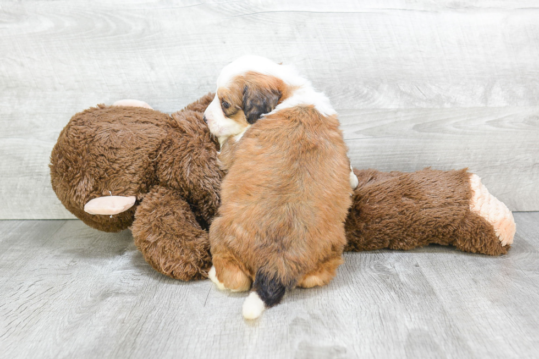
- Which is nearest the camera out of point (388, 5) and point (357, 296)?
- point (357, 296)
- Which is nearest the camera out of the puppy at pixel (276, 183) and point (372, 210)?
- the puppy at pixel (276, 183)
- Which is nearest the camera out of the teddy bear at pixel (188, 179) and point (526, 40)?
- the teddy bear at pixel (188, 179)
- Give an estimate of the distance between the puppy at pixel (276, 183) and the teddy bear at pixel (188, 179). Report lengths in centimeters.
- 12.1 centimeters
